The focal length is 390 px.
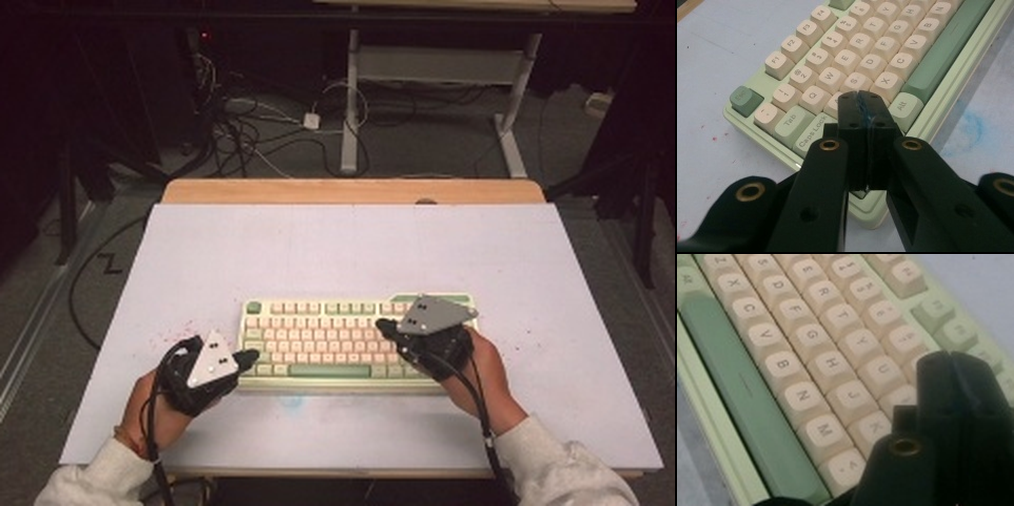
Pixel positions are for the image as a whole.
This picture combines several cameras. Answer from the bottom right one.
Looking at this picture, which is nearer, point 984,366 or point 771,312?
point 984,366

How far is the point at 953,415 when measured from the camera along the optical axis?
3.19 inches

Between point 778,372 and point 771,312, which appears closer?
point 778,372

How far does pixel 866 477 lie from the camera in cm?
6.6

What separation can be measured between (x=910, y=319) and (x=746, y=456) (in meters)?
0.104

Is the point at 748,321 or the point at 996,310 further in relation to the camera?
the point at 996,310

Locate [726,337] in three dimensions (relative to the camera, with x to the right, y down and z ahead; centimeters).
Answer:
(-5.3, -1.9, 19.0)

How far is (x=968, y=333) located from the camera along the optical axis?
190 mm

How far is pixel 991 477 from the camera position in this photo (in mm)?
77

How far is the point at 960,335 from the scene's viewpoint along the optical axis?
19.0cm

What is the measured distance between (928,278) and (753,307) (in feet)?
0.316

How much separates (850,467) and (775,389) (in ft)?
0.162

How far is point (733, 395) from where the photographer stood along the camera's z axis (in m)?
0.172

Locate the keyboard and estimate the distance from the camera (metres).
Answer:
[798, 294], 0.216 metres

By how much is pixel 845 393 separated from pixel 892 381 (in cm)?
2.2

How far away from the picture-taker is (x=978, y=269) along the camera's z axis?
28.5 cm

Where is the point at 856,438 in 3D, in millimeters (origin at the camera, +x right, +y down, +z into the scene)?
(5, 24, 166)

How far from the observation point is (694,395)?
7.14 inches
